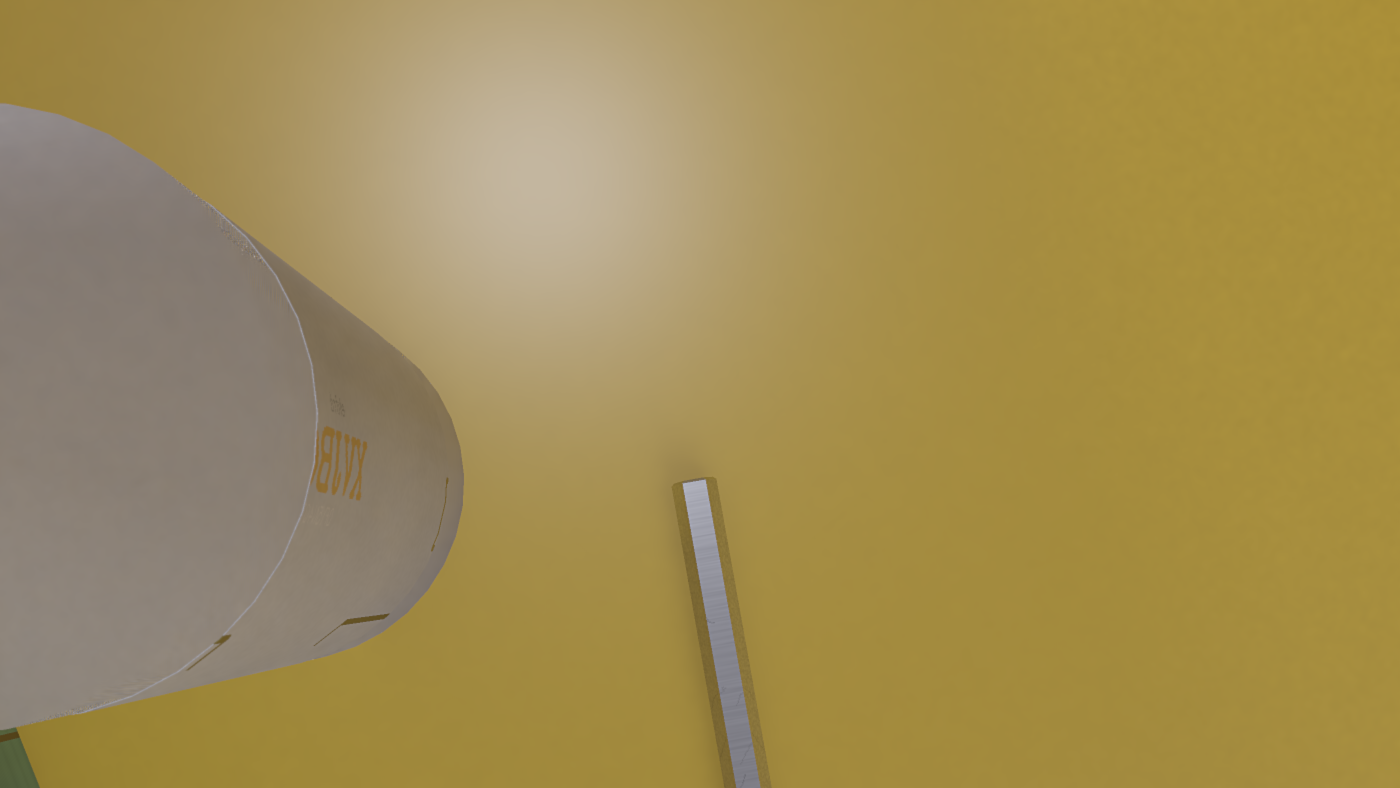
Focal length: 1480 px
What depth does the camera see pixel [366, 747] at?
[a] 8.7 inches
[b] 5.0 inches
[a] 8.7 inches
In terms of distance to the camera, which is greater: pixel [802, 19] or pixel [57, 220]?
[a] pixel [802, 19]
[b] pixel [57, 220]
[a] pixel [802, 19]
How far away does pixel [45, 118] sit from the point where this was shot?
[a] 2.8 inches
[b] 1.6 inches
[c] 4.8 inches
[c] 4.8 inches
